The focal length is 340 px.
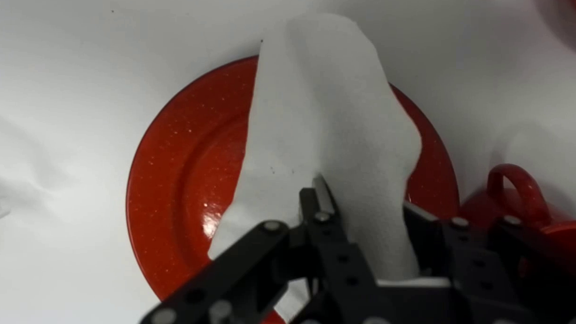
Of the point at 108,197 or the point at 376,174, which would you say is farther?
the point at 108,197

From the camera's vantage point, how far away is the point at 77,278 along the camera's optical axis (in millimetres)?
338

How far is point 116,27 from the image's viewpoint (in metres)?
0.269

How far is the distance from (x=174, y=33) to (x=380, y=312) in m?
0.260

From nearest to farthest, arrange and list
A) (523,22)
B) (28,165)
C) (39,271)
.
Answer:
1. (523,22)
2. (28,165)
3. (39,271)

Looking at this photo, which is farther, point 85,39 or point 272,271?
point 85,39

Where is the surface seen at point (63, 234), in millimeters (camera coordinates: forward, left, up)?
(325, 213, -69)

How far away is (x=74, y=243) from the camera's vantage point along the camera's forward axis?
0.327 m

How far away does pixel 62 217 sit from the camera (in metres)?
0.319

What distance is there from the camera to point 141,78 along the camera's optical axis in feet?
0.918

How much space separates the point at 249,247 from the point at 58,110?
0.266m

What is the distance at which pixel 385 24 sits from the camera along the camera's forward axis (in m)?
0.262

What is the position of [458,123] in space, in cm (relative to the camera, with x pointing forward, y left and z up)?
(27.9, -13.7, 3.1)

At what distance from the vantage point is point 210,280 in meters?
0.094

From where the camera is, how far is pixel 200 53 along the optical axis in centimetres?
27.3

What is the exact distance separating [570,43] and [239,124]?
0.254 metres

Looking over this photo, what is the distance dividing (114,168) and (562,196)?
38.3 centimetres

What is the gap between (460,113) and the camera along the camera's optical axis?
27.7 centimetres

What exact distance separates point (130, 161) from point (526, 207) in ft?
1.006

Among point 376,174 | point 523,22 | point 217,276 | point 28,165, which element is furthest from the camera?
point 28,165

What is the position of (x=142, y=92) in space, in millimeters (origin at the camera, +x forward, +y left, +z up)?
(283, 120, 57)

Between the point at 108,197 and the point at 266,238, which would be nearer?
the point at 266,238

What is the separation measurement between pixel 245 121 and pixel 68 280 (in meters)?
0.248
